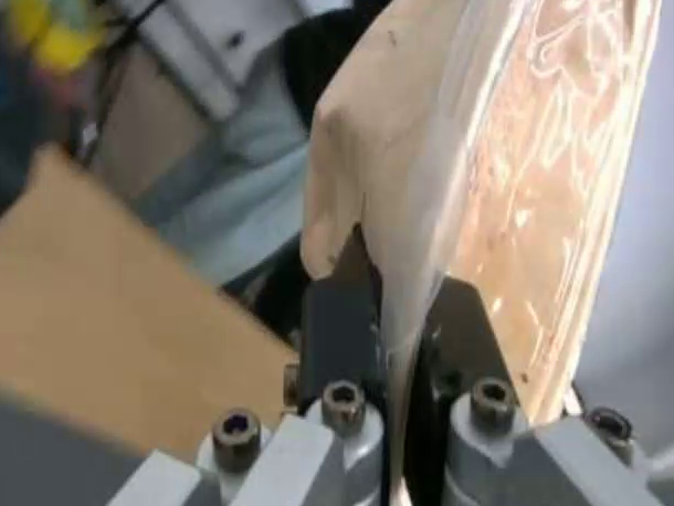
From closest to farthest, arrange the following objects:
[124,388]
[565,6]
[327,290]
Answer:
[327,290] → [565,6] → [124,388]

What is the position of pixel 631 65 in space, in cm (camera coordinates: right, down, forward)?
(9.8, -4.7, 18.1)

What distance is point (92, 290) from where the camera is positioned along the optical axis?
54.6 cm

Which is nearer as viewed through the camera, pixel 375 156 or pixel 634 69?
pixel 375 156

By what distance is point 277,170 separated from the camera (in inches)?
53.31

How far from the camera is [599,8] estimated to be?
172mm

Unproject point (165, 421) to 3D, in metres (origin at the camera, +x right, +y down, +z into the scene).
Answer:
(-0.186, 0.137, 0.573)

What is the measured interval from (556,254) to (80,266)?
492mm

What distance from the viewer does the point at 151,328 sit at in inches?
23.95

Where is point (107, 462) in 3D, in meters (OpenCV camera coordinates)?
(-0.210, 0.144, 0.483)

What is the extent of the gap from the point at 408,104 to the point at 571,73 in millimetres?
73

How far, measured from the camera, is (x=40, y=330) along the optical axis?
47.0 centimetres

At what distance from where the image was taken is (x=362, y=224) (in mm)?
140

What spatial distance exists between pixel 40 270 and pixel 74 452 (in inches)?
5.24

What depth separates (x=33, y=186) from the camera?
525 mm

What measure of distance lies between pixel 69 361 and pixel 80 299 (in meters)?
0.056

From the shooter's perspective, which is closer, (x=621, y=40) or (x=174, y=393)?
(x=621, y=40)

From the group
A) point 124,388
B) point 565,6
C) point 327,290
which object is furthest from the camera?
point 124,388

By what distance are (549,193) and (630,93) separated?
3.7 cm

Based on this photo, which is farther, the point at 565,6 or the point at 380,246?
the point at 565,6

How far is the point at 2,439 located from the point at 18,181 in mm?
152

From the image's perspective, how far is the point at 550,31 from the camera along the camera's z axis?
16.9 centimetres

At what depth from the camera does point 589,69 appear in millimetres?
176
